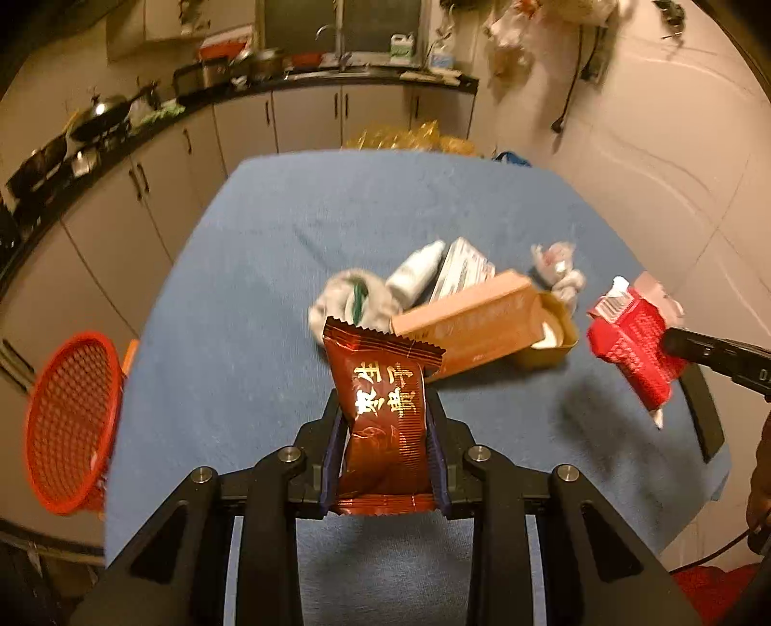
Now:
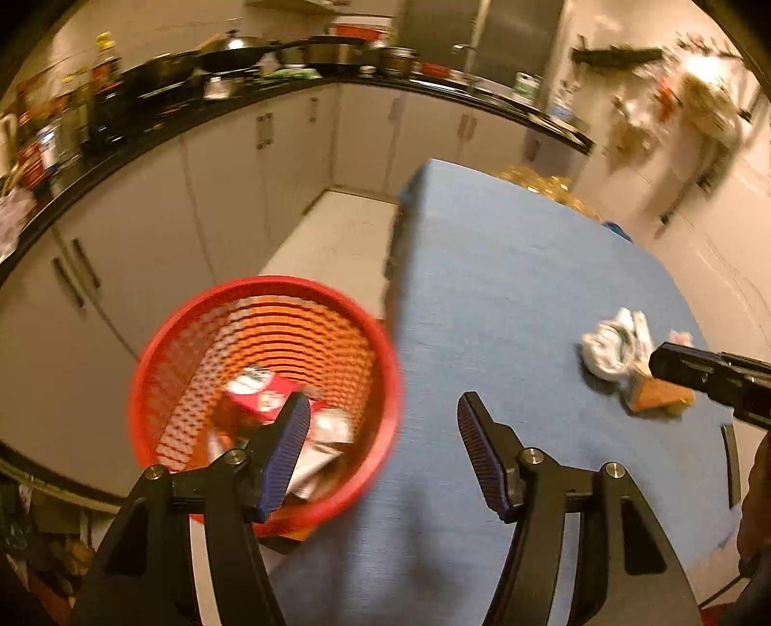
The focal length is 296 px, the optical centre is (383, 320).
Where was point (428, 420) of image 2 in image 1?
[138, 426]
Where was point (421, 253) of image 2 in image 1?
[174, 273]
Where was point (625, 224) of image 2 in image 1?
[521, 149]
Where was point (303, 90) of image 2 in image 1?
[169, 128]
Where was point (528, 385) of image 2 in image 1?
[232, 380]
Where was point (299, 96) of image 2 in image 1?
[167, 135]
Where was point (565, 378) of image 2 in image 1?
[289, 360]
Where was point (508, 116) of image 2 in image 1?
[379, 81]
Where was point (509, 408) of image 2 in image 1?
[205, 407]
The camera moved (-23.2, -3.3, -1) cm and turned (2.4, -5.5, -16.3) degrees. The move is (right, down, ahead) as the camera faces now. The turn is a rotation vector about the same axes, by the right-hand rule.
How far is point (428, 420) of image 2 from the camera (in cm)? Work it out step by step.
Same point in image 1: (138, 426)
Lens distortion: too large to triangulate
Depth ~ 19.5 cm
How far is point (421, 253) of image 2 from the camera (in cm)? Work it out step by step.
Same point in image 1: (174, 273)
Lens distortion: too large to triangulate
Depth ~ 31.3 cm
